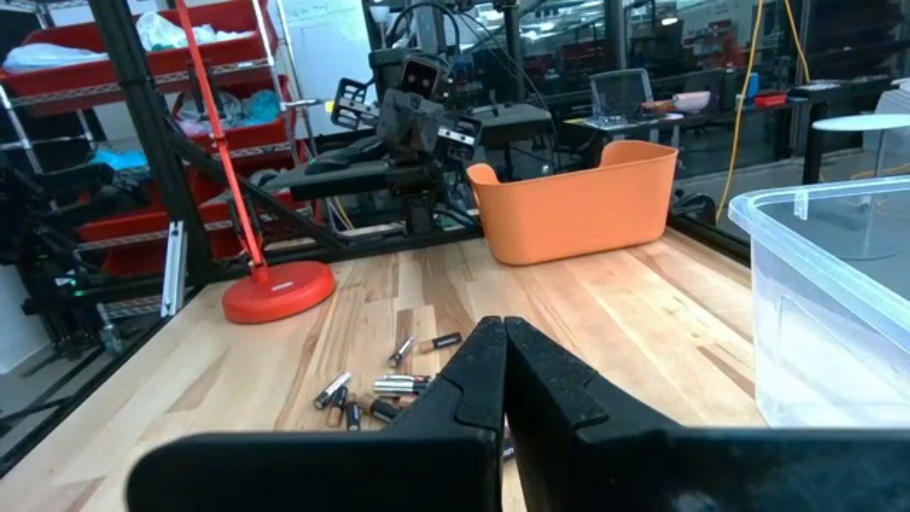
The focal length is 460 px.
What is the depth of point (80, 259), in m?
2.28
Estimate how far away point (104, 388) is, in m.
0.47
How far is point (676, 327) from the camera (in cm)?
42.6
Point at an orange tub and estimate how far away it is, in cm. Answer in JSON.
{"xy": [583, 212], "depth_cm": 58.3}
